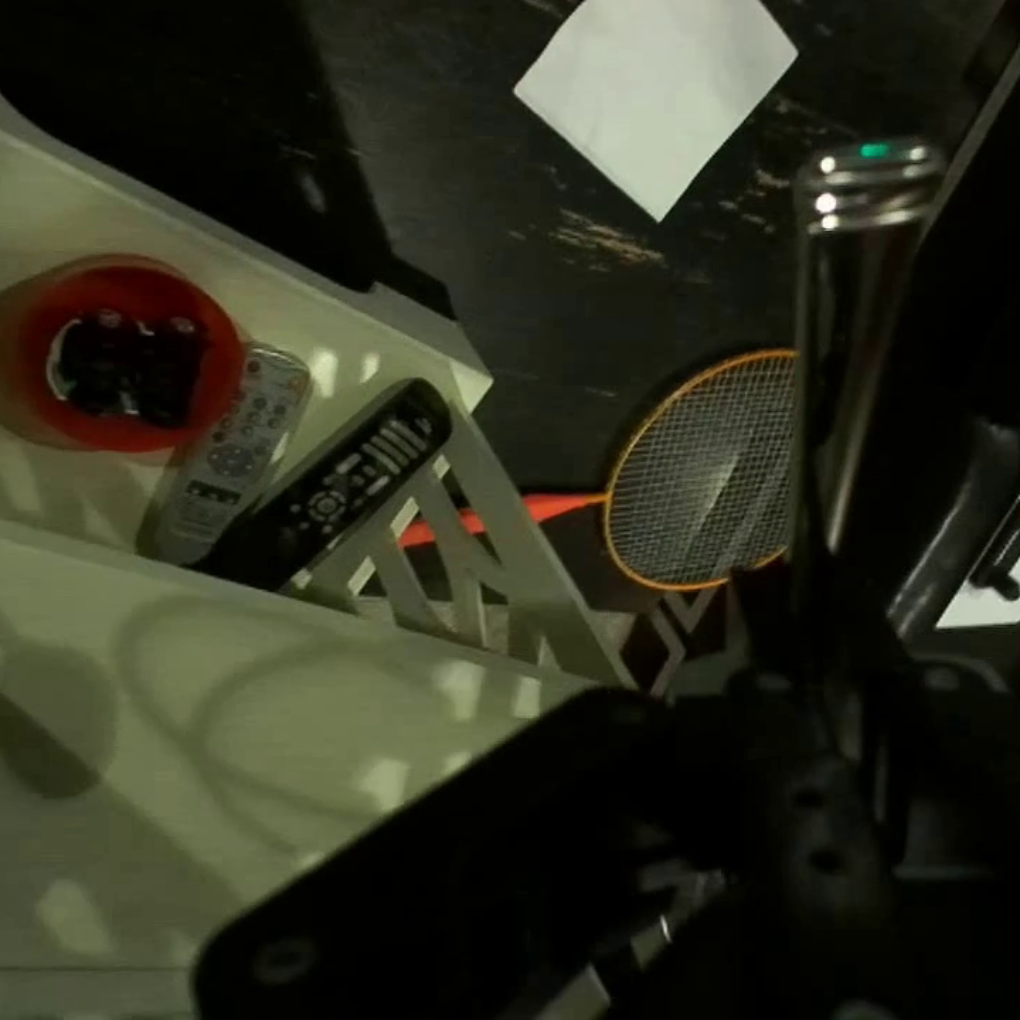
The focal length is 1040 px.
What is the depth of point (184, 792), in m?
0.439
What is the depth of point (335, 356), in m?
0.687
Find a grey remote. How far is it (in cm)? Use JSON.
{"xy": [227, 462], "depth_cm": 68.3}
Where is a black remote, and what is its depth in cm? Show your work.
Location: (276, 540)
Edge pixels: (306, 467), (356, 526)
Apparent size = √((356 - 306)² + (526 - 467)²) = 77 px
Real size ≈ 5.5 cm
Distance = focal length × real size / apparent size = 1040 × 5.5 / 77 = 74.3 cm
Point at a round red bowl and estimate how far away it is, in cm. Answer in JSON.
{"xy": [132, 288], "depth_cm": 57.1}
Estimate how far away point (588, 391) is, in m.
0.913
